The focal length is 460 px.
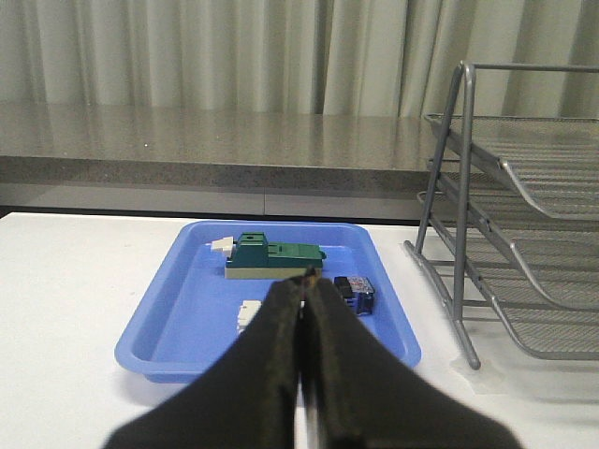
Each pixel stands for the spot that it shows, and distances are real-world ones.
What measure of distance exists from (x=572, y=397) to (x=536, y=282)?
13.0 cm

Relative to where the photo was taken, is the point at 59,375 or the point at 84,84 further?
the point at 84,84

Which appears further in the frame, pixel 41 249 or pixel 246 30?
pixel 246 30

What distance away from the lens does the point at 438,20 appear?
1.206 metres

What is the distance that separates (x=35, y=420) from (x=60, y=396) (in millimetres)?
28

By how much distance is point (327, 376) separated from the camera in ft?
0.240

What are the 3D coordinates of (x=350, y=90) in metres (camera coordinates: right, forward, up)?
(0.143, 1.301, 0.322)

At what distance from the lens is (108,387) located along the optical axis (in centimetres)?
39.2

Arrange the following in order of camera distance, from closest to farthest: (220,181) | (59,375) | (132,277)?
(59,375) < (132,277) < (220,181)

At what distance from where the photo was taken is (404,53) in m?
1.248

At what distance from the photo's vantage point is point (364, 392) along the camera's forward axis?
0.218 feet

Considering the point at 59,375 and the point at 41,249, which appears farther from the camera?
the point at 41,249

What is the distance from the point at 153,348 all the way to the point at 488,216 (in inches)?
13.13

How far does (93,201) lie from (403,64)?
88.2cm

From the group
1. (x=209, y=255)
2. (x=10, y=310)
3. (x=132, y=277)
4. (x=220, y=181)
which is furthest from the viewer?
(x=220, y=181)

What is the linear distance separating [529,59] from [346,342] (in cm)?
141.1

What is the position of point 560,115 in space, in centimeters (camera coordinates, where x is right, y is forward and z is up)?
(72.2, 128.6, 24.5)

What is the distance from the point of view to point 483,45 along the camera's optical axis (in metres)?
1.257

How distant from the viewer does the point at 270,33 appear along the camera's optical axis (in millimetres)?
1224

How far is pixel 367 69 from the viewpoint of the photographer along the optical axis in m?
1.250

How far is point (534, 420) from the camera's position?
36.9 centimetres

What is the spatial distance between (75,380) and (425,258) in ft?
1.375

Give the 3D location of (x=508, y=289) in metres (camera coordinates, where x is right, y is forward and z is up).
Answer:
(0.240, 0.533, -0.099)
